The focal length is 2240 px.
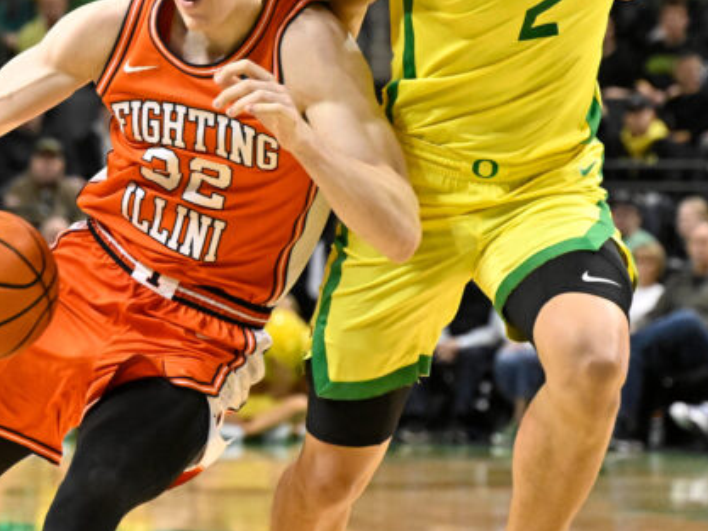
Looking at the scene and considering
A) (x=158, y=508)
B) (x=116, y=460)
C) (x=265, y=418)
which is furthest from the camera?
(x=265, y=418)

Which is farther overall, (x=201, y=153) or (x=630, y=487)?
(x=630, y=487)

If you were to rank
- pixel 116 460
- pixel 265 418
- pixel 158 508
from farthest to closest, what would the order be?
pixel 265 418, pixel 158 508, pixel 116 460

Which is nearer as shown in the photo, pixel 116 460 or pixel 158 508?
pixel 116 460

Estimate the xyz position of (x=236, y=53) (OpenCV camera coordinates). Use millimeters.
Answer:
(-251, -456, 4810)

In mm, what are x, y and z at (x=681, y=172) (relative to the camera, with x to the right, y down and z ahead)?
(2266, -649, 15701)

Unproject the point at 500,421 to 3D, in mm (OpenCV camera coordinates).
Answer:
(1005, 1077, 15633)

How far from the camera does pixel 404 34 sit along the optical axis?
524 centimetres

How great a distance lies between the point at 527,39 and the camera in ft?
16.9

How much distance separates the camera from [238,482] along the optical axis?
11778 millimetres

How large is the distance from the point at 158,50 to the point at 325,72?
0.37 metres

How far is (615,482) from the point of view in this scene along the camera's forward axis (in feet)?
40.1

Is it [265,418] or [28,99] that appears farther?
[265,418]

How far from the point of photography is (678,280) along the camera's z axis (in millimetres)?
14831

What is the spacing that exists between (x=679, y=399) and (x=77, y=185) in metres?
4.18

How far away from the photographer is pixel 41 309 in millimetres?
4642

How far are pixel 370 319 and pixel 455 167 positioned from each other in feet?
1.33

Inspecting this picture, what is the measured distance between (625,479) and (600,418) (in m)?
7.71

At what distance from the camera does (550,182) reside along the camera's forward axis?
17.1ft

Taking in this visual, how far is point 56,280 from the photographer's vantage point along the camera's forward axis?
4.73 metres

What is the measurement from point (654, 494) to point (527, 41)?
264 inches

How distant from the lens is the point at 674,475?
12834 mm

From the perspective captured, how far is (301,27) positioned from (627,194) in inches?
429
